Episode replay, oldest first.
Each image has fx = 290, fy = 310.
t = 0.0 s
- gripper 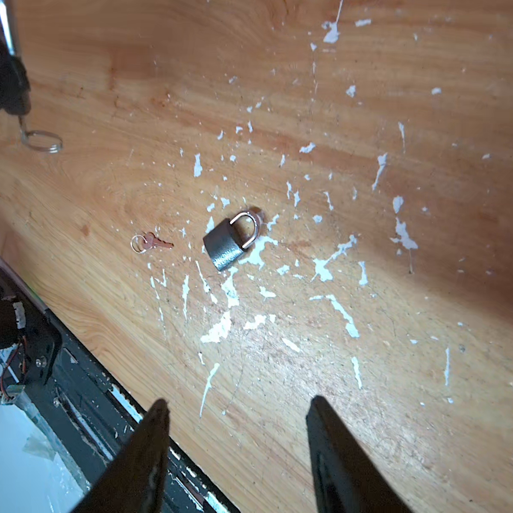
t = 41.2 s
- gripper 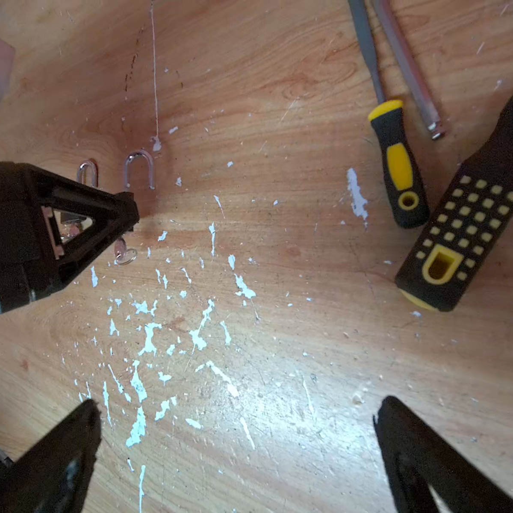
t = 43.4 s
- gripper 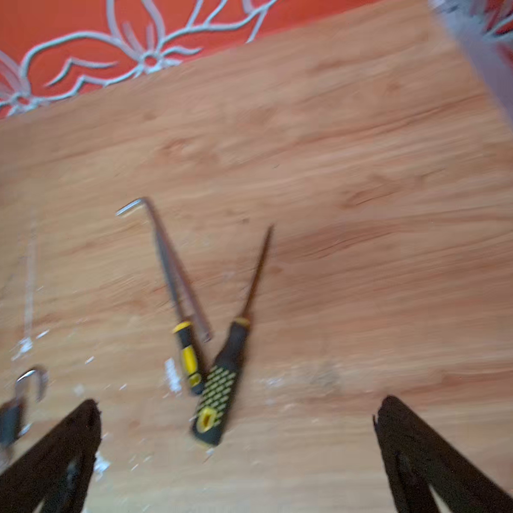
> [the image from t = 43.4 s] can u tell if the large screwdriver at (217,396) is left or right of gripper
left
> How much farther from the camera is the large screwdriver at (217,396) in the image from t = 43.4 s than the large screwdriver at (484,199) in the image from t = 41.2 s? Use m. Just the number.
0.116
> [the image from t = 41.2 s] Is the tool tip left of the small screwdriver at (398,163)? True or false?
True.
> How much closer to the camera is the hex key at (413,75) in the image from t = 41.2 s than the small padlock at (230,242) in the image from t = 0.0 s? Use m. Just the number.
0.084
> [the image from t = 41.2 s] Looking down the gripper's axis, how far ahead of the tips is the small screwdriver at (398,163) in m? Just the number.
0.079
